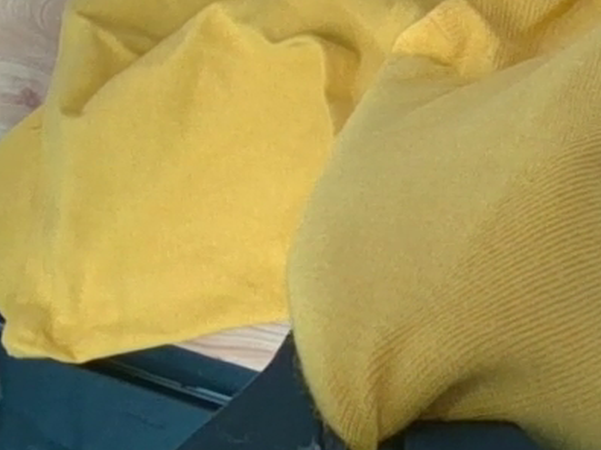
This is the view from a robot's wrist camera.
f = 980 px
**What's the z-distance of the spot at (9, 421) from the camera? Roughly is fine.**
60 cm

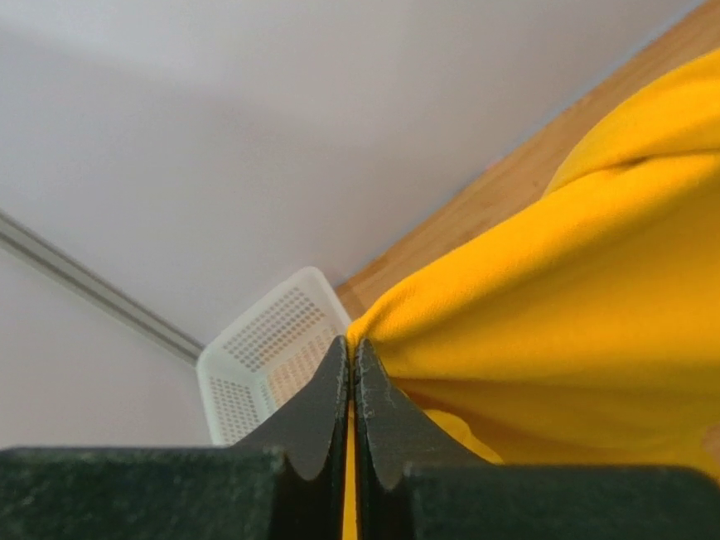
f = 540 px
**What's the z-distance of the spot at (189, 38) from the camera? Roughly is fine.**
65 cm

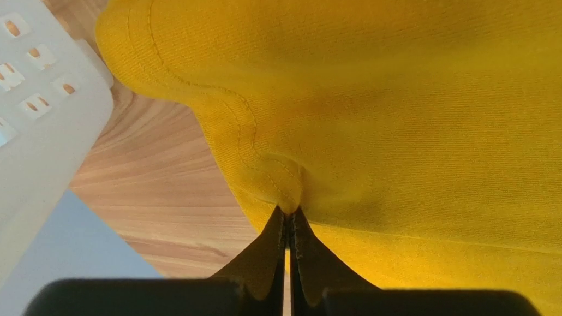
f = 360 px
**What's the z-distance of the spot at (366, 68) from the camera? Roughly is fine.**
9 cm

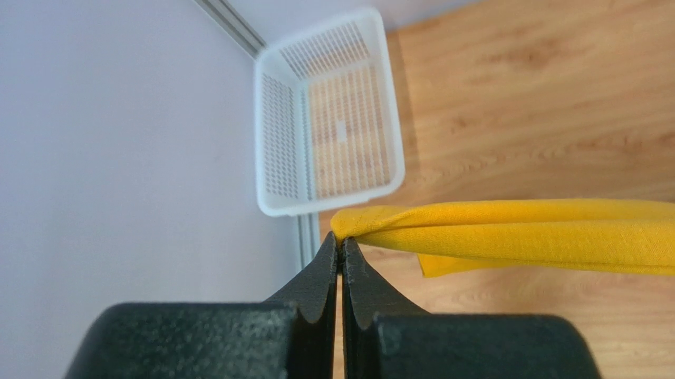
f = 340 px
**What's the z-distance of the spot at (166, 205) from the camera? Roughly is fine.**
44 cm

